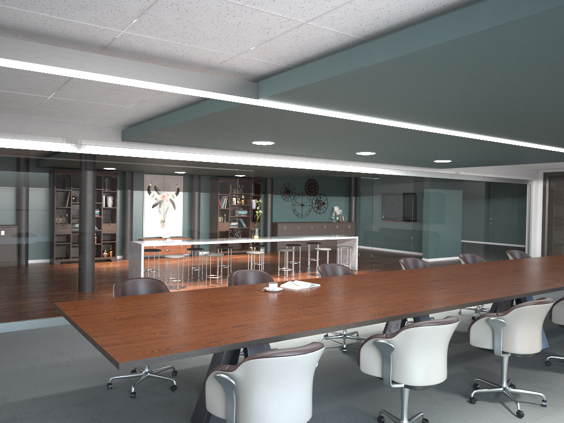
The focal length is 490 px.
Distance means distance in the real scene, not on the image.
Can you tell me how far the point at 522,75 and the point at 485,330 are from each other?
1732mm

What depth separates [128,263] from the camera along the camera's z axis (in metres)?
5.71

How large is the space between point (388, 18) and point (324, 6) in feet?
1.03

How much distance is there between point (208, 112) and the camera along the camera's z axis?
3737 millimetres

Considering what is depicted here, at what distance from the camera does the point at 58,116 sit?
4.88 metres

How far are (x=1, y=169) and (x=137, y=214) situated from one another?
1.48 metres

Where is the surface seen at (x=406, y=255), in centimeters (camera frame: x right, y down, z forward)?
(217, 76, 850)

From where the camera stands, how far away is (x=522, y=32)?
187cm

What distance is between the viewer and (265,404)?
2.04 metres

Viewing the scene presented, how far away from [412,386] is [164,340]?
1.36m

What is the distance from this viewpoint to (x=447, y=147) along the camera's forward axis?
5596mm

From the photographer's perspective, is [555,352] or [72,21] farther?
[555,352]

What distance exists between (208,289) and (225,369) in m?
1.60

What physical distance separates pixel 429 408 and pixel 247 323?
1522mm

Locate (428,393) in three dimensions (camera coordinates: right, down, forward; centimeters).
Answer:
(106, 132, 355)

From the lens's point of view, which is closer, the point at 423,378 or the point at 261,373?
the point at 261,373

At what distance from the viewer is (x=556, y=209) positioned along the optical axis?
1058cm

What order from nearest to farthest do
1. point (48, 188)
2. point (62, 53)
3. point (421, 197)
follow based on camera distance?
1. point (62, 53)
2. point (48, 188)
3. point (421, 197)

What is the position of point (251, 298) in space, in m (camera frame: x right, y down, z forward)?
(-0.21, 0.60, 3.37)

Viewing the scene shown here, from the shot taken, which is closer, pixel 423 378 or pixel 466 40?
pixel 466 40

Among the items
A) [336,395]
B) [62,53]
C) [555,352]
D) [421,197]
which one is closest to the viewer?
[62,53]

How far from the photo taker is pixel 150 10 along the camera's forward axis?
212 cm

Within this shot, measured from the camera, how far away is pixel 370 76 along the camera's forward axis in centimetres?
255
